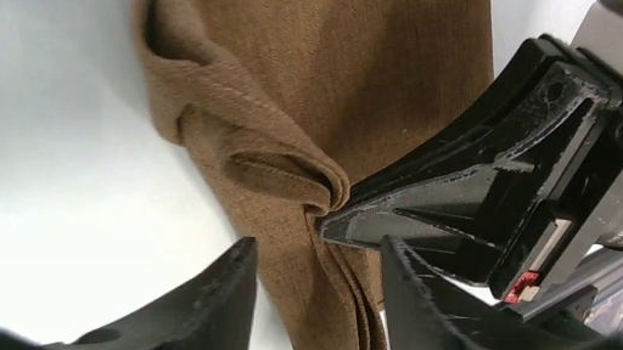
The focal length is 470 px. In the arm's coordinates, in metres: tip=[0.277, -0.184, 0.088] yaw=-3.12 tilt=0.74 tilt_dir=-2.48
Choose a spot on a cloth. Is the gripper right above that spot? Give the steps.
Cloth: pixel (314, 39)
Where the gripper would land: (220, 172)
Gap right in the picture ≈ 0.050 m
Gap up in the picture ≈ 0.049 m
Picture right, in the arm's axes = (cos(yaw), sin(yaw)) = (cos(-3.12), sin(-3.12)) = (-1.000, -0.022)
Picture up, in the arm's axes = (-sin(yaw), cos(yaw)) = (0.022, -1.000)
Move = gap right × picture right + gap up × picture up = 0.050 × (-1.000, -0.022) + 0.049 × (0.022, -1.000) = (-0.049, -0.050) m
Goal = tip + move = (0.277, -0.184) + (-0.049, -0.050) = (0.228, -0.234) m
Length of the move = √((-0.049)² + (-0.050)²) = 0.070 m
Lined up (within 0.02 m)? 0.070 ≥ 0.02, so no
